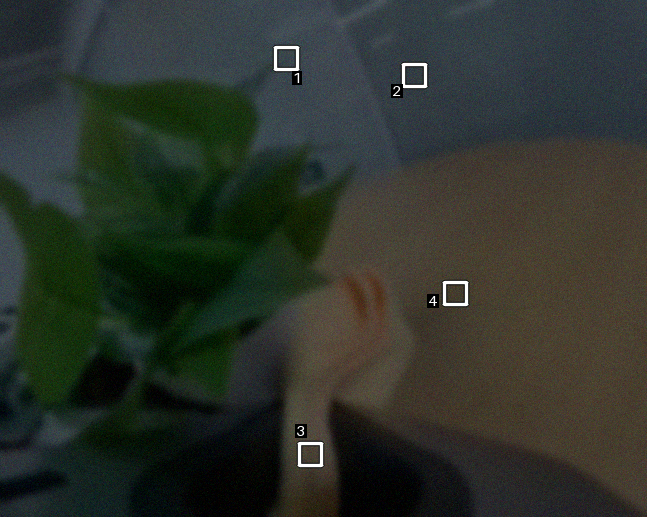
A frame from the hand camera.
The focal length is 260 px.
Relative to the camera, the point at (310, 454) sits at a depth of 2.7 in.
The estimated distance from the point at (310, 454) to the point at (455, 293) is 7.5 in.
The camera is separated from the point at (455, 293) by 8.4 in.
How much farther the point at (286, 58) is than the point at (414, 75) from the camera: 4.6 in.
